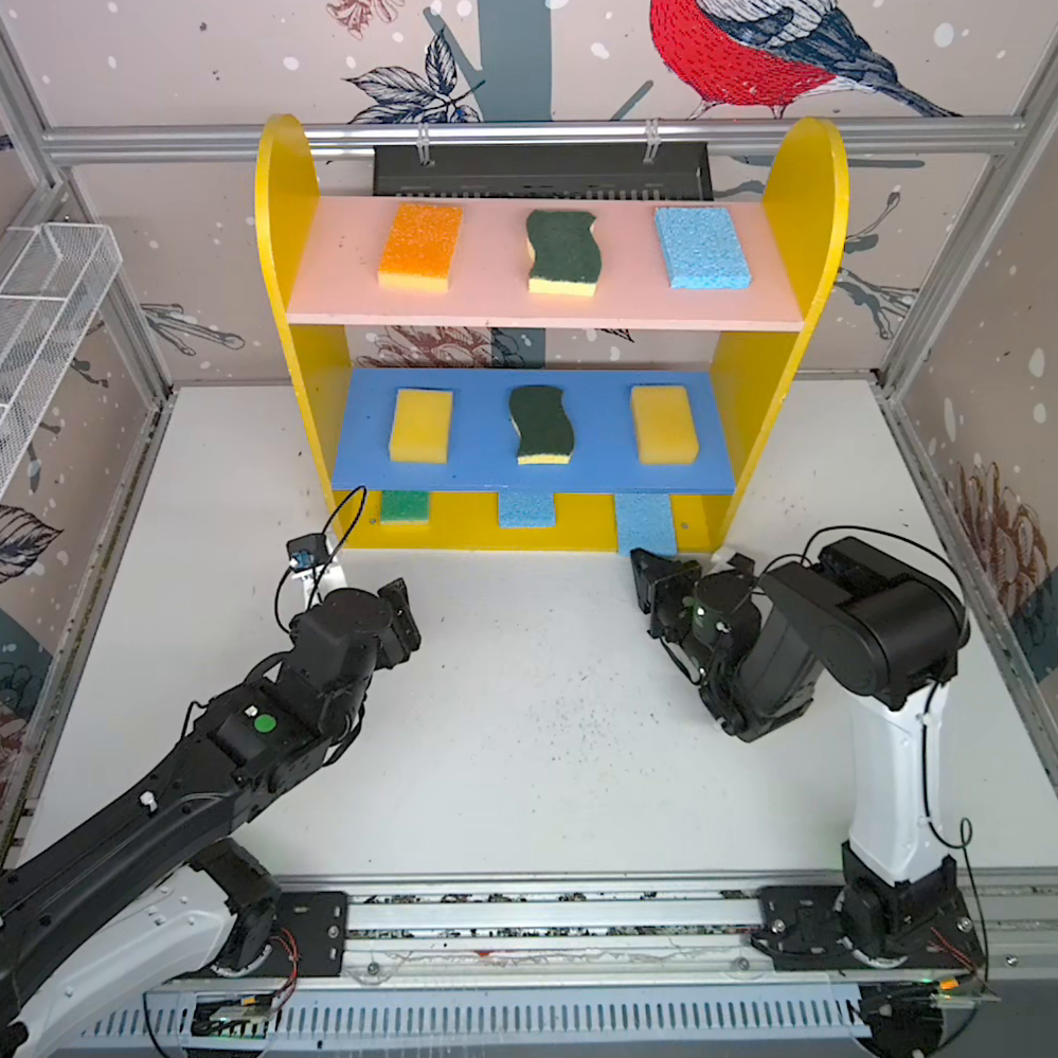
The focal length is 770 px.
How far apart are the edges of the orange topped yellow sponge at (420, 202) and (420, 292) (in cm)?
11.6
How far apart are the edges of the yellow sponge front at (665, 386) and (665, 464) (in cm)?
11.5
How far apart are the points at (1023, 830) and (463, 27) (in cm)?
106.8
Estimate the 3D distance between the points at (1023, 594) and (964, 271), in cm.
44.9
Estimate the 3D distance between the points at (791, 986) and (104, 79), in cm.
120.6
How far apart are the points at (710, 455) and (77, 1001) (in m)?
0.790
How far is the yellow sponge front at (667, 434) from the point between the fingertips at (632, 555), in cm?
16.9
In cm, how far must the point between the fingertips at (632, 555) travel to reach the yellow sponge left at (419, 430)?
32.1
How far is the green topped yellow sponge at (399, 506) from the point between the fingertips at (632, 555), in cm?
31.6
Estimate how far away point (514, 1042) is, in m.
0.694
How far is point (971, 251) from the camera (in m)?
1.062
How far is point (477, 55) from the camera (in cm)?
90.5
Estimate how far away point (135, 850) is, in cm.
48.5
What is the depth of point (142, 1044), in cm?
69.8
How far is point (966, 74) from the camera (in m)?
0.903
